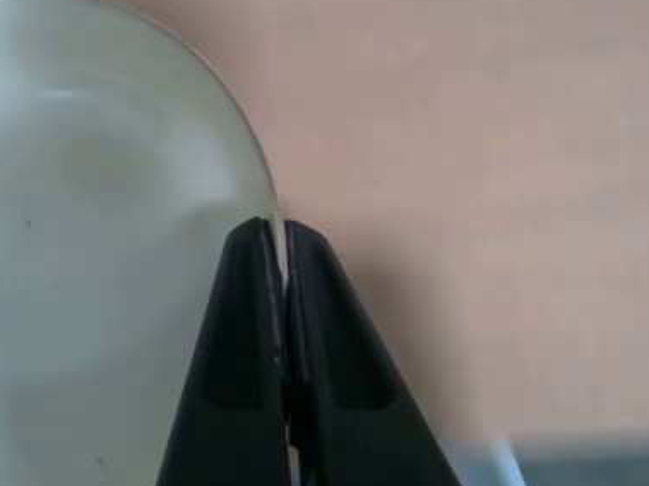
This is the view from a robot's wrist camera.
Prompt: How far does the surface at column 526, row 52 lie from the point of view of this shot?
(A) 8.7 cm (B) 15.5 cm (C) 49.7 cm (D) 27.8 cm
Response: (B) 15.5 cm

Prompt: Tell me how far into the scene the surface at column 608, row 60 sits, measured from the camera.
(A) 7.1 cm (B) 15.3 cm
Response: (B) 15.3 cm

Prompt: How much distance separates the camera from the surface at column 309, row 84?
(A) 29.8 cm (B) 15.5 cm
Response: (B) 15.5 cm

